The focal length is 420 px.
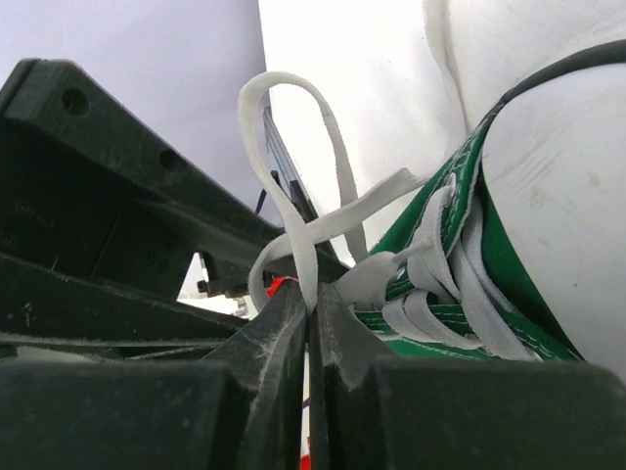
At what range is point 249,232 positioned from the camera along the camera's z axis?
153 millimetres

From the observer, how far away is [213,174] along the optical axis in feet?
2.562

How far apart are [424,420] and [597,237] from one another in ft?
0.200

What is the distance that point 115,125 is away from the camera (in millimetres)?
130

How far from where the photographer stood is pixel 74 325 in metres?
0.120

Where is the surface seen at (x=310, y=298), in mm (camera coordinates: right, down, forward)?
(-1, 19, 128)

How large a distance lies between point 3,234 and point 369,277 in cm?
11.1

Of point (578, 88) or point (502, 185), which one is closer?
point (578, 88)

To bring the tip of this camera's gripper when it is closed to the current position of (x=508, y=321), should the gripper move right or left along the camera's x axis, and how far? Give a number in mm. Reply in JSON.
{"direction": "right", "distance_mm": 51}

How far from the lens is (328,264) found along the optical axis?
15.7cm

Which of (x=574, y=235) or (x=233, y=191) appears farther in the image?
(x=233, y=191)

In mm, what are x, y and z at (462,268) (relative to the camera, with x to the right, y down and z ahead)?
(41, 9, 115)

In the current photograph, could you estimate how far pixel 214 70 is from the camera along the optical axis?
2.136 feet

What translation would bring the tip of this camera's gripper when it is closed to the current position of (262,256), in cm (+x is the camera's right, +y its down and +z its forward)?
(-1.7, -1.0, 0.2)

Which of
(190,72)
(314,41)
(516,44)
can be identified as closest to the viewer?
(516,44)

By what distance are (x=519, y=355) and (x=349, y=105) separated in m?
0.237

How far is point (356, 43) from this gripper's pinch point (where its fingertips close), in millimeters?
183

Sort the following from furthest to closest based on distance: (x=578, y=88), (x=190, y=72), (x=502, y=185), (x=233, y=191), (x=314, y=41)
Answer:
(x=233, y=191) > (x=190, y=72) > (x=314, y=41) > (x=502, y=185) > (x=578, y=88)

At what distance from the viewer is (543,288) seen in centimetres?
9.1

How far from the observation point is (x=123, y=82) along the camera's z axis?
0.625 m

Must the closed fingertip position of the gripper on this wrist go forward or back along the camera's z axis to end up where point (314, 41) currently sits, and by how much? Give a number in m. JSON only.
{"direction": "forward", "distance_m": 0.202}

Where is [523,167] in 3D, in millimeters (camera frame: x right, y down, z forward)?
(44, -14, 88)

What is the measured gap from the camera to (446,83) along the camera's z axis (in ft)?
0.589

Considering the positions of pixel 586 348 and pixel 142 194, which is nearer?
pixel 586 348

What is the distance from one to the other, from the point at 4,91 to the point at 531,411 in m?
0.149

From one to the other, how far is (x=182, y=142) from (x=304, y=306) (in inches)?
26.10

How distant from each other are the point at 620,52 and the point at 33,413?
90 mm
